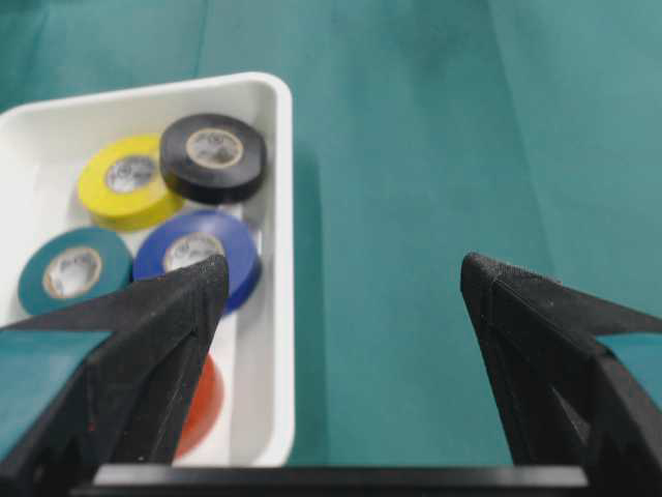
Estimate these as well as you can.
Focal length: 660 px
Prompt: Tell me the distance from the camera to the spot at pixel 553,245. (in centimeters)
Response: 39.1

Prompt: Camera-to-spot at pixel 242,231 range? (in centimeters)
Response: 40.5

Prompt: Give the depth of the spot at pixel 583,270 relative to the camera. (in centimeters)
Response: 37.9

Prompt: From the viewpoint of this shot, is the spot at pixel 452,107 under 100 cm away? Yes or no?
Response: Yes

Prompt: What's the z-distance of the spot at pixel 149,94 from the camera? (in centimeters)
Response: 45.9

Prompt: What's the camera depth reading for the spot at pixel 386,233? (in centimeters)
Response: 41.4

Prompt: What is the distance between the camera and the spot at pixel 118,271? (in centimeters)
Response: 39.8

